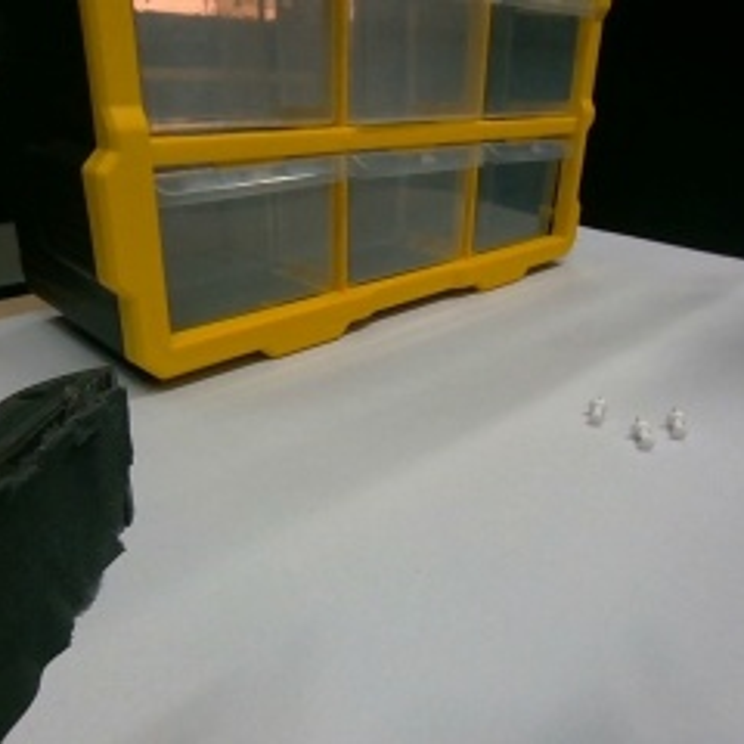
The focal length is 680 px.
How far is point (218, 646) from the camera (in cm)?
19.6
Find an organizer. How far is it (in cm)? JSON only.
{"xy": [296, 162], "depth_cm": 35.4}
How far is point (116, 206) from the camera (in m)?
0.289
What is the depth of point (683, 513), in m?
0.267
